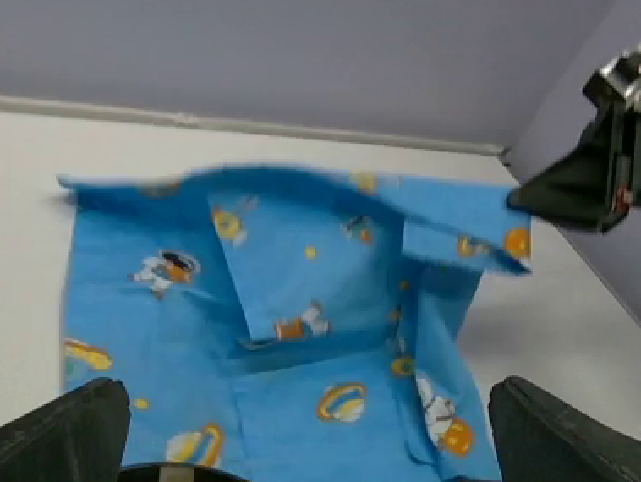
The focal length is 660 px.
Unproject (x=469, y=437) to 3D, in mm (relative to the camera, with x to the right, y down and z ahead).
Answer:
(127, 167, 546)

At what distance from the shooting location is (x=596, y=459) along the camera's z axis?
0.090 m

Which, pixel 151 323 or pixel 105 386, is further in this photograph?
pixel 151 323

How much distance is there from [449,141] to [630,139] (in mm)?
468

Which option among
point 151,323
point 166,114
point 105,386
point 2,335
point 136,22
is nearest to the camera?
point 105,386

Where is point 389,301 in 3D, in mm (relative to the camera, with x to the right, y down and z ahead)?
(62, 55, 592)

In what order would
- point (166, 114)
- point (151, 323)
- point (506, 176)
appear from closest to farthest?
point (151, 323) < point (166, 114) < point (506, 176)

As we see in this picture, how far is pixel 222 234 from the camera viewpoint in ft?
1.891

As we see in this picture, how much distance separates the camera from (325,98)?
2.801ft

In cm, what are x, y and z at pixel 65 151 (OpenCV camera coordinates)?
(-24.1, -8.3, 64.1)

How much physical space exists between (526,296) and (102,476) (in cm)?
70.3

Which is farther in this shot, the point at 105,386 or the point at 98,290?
the point at 98,290

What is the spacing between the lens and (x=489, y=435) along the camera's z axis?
0.553 meters

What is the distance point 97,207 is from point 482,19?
1.799ft

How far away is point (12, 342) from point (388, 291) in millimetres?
307

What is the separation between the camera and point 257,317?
0.521 m

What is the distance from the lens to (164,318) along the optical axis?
527 millimetres

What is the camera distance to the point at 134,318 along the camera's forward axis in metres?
0.515

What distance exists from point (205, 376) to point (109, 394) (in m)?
0.373

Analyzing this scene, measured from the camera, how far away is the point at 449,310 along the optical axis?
0.598 m

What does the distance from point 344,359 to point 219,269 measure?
13.5 cm

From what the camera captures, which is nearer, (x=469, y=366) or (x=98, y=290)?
(x=98, y=290)

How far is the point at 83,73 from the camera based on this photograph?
0.698 m
